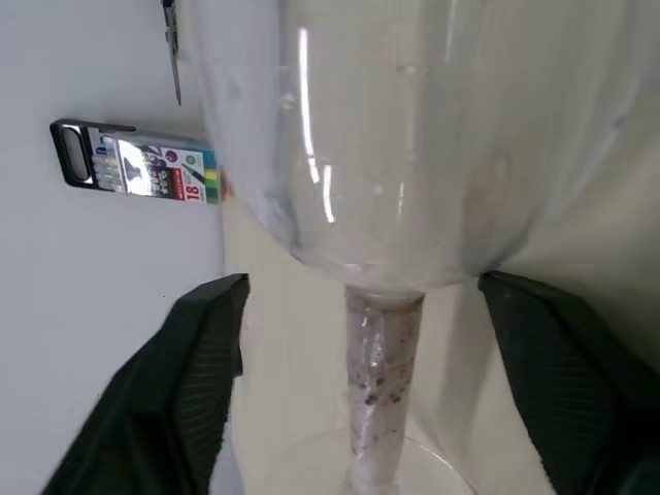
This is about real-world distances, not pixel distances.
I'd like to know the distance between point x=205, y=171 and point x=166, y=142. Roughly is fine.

Looks like 49 mm.

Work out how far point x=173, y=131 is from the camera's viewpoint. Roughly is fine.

464 mm or so.

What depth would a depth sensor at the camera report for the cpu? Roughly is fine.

I can't find the cpu in this picture.

